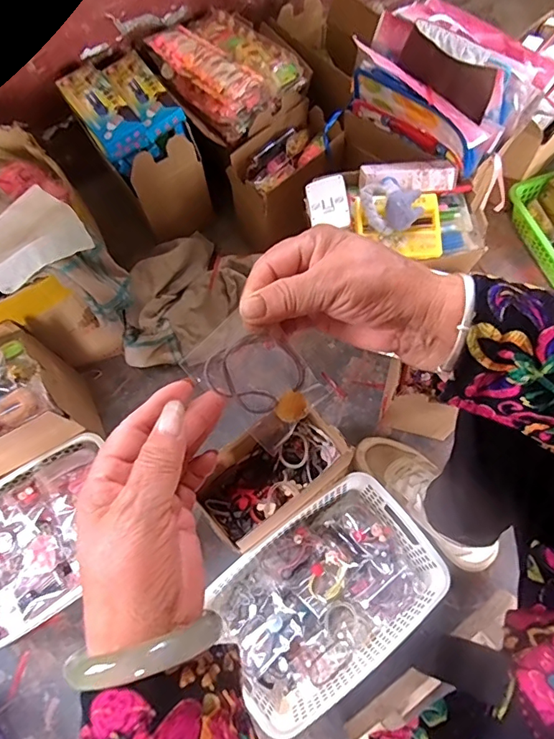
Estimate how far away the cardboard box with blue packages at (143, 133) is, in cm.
86.7
